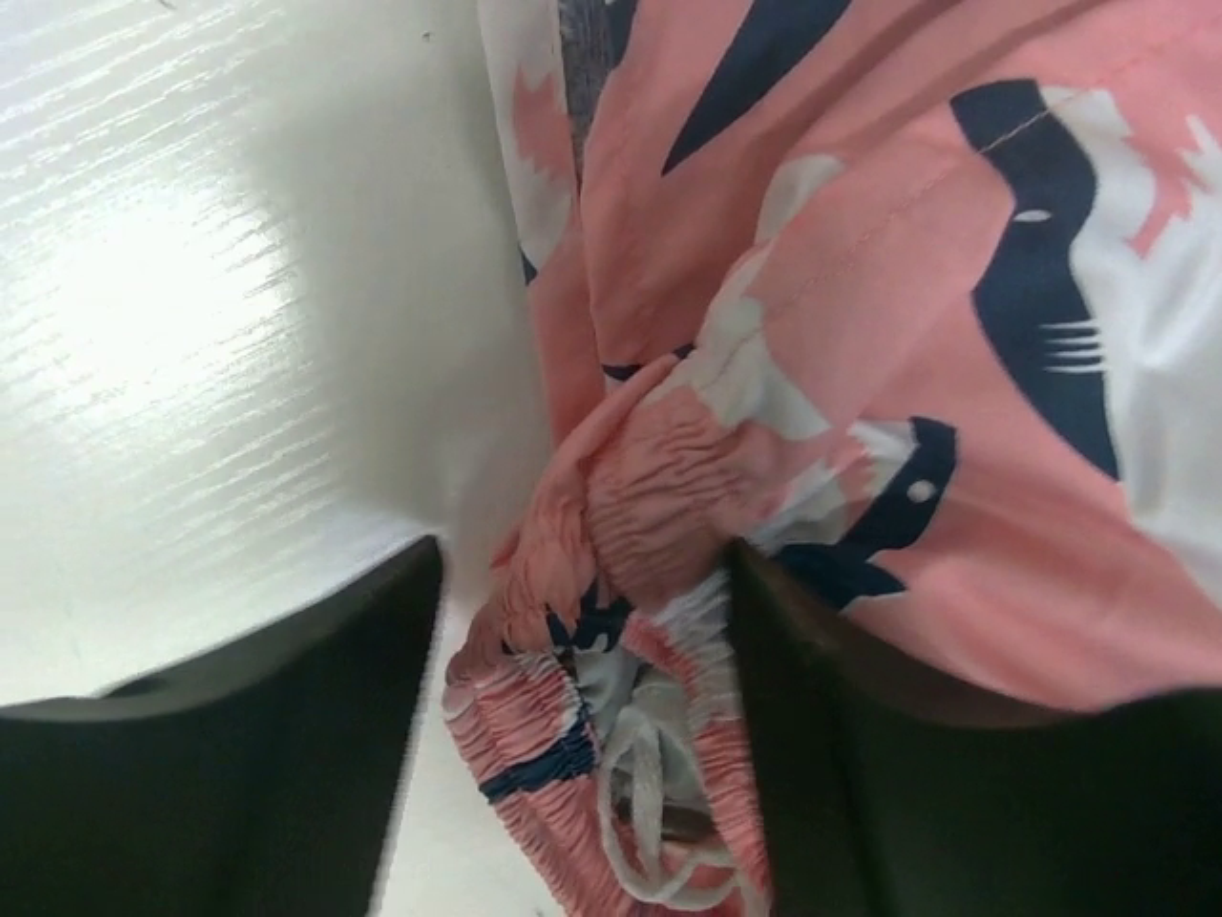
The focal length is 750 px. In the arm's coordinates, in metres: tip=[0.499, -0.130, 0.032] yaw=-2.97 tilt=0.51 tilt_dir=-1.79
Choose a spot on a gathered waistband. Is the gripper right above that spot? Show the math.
Gathered waistband: at (631, 518)
Spot straight below the gripper: (580, 545)
Offset right in the picture ≈ 0.005 m
Offset up in the picture ≈ 0.016 m
Picture right, in the arm's axes = (cos(yaw), sin(yaw)) = (cos(-2.97), sin(-2.97)) = (-0.985, -0.171)
Picture up, in the arm's axes = (-sin(yaw), cos(yaw)) = (0.171, -0.985)
Move = offset right × picture right + offset up × picture up = 0.005 × (-0.985, -0.171) + 0.016 × (0.171, -0.985) = (-0.002, -0.017) m
Goal = tip + move = (0.499, -0.130) + (-0.002, -0.017) = (0.497, -0.147) m
Distance to move = √((-0.002)² + (-0.017)²) = 0.017 m
Lined up (within 0.02 m)? 0.017 < 0.02, so yes
